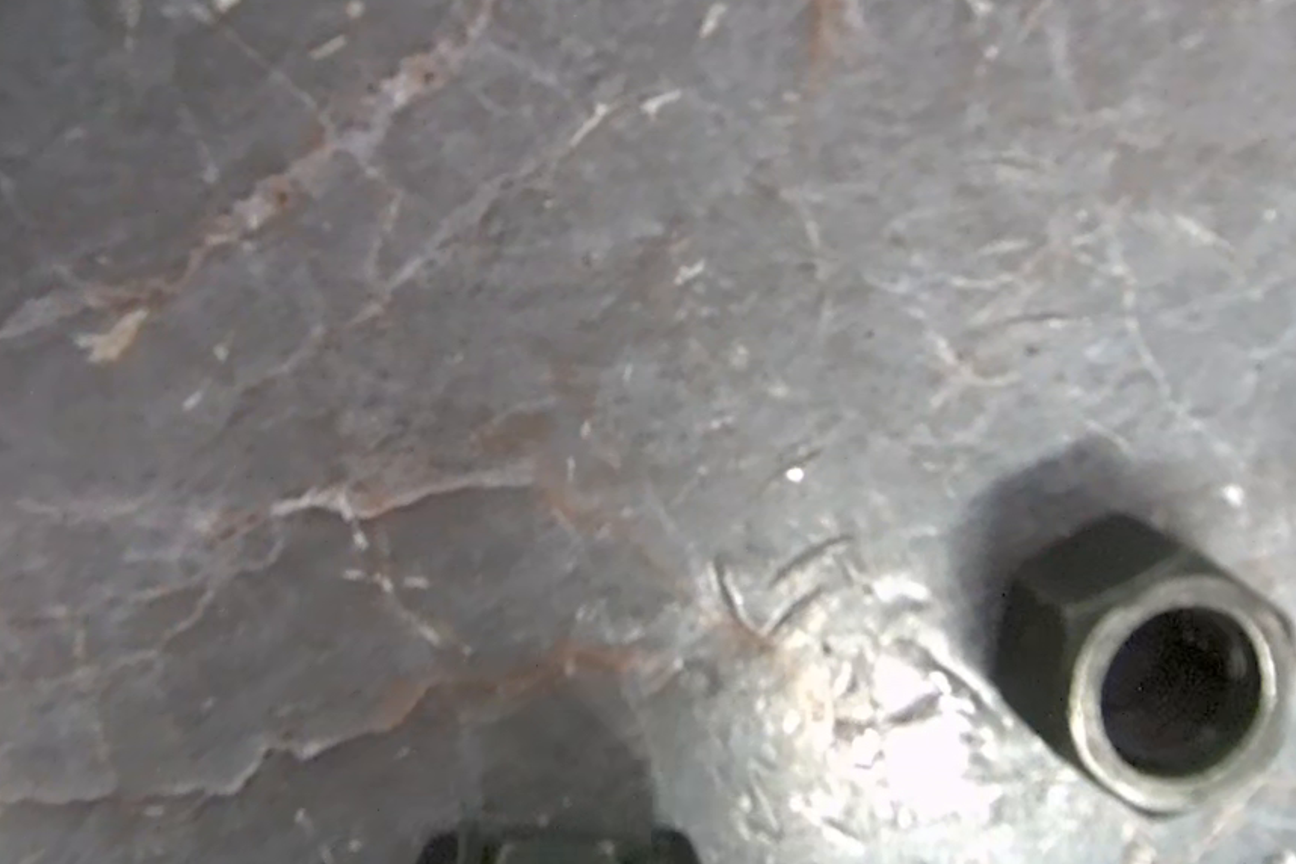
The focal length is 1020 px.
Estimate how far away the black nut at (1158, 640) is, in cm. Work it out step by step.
Real size ≈ 2.0 cm
Opposite edges: (1074, 763), (1212, 564)
Size in the image = √((1212 − 1074)² + (763 − 564)²) = 242 px
Distance = focal length × real size / size in the image = 1020 × 2.0 / 242 = 8.4 cm
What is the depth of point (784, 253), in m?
0.09
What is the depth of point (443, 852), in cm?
9.3
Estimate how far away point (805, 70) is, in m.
0.09
